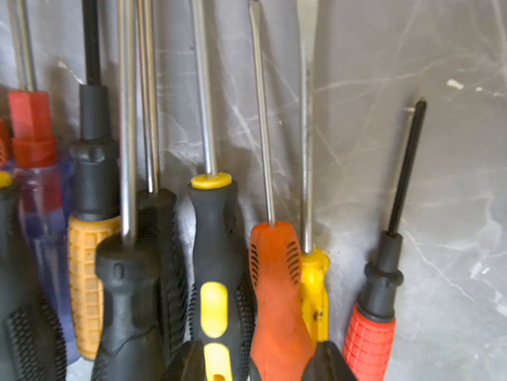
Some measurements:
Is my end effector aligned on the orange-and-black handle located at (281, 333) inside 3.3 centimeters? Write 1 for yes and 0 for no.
1
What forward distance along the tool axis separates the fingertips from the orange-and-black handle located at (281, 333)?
0.7 inches
